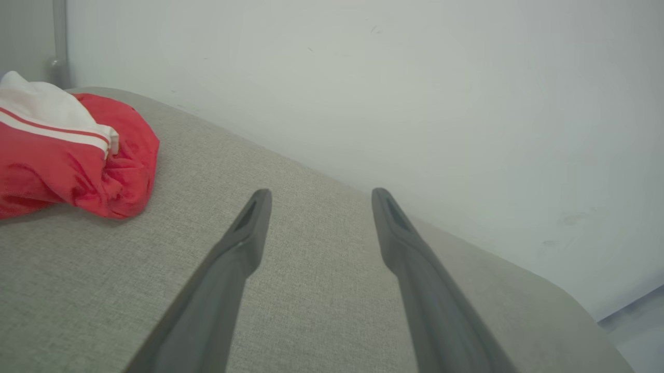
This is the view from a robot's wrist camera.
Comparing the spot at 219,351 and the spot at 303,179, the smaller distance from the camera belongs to the spot at 219,351.
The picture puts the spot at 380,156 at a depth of 0.642 m.
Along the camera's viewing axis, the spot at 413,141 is 0.615 m out.
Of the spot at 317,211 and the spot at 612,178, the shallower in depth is the spot at 317,211.
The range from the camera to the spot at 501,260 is 0.511 m.
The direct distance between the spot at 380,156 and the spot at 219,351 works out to 0.608 m.
